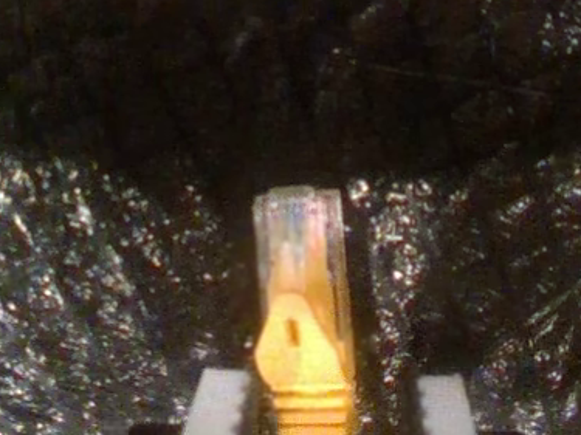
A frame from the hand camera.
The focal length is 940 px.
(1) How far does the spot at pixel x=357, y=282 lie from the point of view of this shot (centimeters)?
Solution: 14
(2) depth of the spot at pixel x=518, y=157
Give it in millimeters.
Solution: 132
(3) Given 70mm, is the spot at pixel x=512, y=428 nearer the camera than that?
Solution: No
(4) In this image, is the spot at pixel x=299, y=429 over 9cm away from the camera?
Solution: Yes
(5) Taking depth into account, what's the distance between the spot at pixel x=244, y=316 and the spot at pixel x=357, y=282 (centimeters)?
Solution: 2
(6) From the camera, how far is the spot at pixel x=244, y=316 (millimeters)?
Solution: 142
